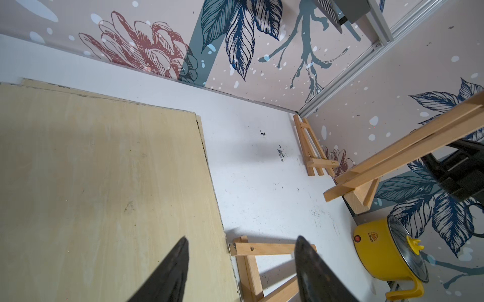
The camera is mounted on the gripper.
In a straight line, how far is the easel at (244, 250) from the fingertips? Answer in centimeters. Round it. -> about 24 cm
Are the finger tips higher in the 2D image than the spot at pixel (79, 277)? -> yes
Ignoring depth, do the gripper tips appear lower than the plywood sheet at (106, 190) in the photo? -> yes
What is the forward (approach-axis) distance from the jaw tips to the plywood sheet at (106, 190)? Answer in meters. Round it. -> about 0.14 m
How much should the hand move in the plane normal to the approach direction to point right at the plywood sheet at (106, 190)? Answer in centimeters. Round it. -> left 20 cm / down 8 cm
